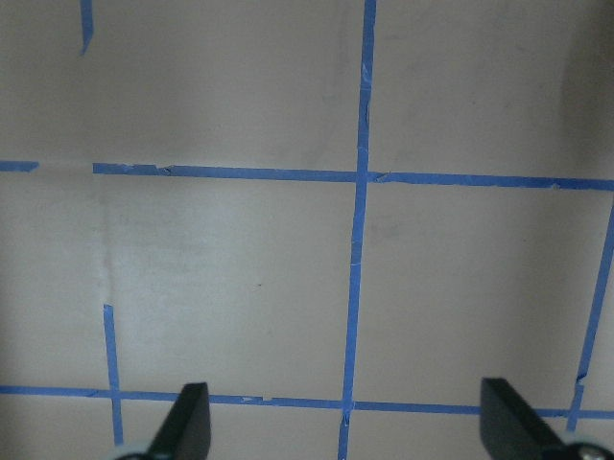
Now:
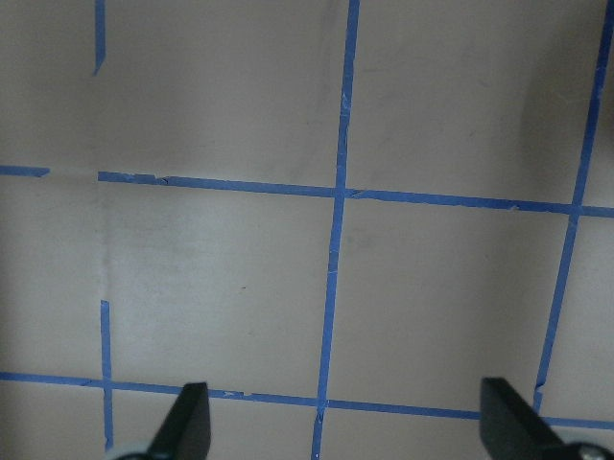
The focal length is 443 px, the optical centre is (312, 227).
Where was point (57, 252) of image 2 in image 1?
[52, 254]
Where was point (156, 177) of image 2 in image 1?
[158, 167]
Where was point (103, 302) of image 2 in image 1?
[106, 306]
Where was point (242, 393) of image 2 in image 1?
[261, 398]
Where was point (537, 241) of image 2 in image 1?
[580, 222]
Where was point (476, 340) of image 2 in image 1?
[513, 332]
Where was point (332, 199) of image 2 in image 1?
[353, 184]
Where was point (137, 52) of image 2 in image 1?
[130, 27]
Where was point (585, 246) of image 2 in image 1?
out of view
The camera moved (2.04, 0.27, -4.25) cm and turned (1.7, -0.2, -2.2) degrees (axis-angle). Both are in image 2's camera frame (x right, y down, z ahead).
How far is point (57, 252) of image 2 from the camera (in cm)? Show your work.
Same point in image 1: (52, 254)
Lens distortion: small
Corrected for the turn = (52, 254) rotated by (-1.7, 0.2, 2.2) degrees = (52, 257)
Disparity in x = 52 − 57 = -5 px, too small to triangulate
Depth ≈ 47.5 cm
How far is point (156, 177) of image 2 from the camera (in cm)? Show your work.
Same point in image 1: (158, 167)
Lens distortion: small
Corrected for the turn = (158, 167) rotated by (-1.7, 0.2, 2.2) degrees = (162, 175)
Disparity in x = 162 − 156 = 6 px, too small to triangulate
Depth ≈ 45.4 cm
